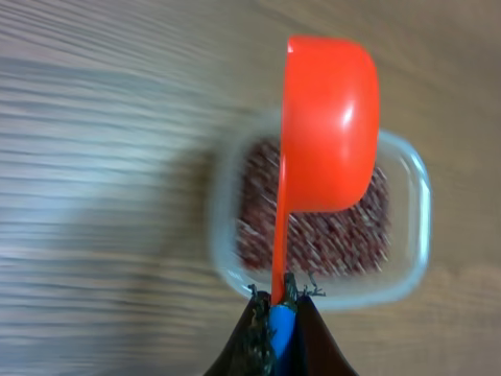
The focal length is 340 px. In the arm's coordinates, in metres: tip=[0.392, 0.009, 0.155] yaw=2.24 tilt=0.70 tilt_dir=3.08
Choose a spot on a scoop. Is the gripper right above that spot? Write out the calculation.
Scoop: at (331, 84)
Spot straight below the gripper: (177, 251)
Offset right in the picture ≈ 0.014 m
Offset up in the picture ≈ 0.067 m
Picture right, in the arm's axes = (cos(yaw), sin(yaw)) = (cos(2.24), sin(2.24)) = (-0.620, 0.784)
Picture up, in the arm's axes = (-sin(yaw), cos(yaw)) = (-0.784, -0.620)
Move = offset right * picture right + offset up * picture up = 0.014 * (-0.620, 0.784) + 0.067 * (-0.784, -0.620) = (-0.061, -0.031) m
Goal = tip + move = (0.392, 0.009) + (-0.061, -0.031) = (0.331, -0.022) m
Length of the move = sqrt((-0.061)^2 + (-0.031)^2) = 0.068 m
Lined up (within 0.02 m)? 0.068 >= 0.02, so no
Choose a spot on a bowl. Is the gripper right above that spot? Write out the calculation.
Bowl: at (361, 290)
Spot straight below the gripper: (177, 251)
Offset right in the picture ≈ 0.105 m
Offset up in the picture ≈ -0.025 m
Picture right, in the arm's axes = (cos(yaw), sin(yaw)) = (cos(2.24), sin(2.24)) = (-0.620, 0.784)
Picture up, in the arm's axes = (-sin(yaw), cos(yaw)) = (-0.784, -0.620)
Move = offset right * picture right + offset up * picture up = 0.105 * (-0.620, 0.784) + (-0.025) * (-0.784, -0.620) = (-0.045, 0.098) m
Goal = tip + move = (0.392, 0.009) + (-0.045, 0.098) = (0.347, 0.107) m
Length of the move = sqrt((-0.045)^2 + 0.098^2) = 0.108 m
Lined up (within 0.02 m)? 0.108 >= 0.02, so no
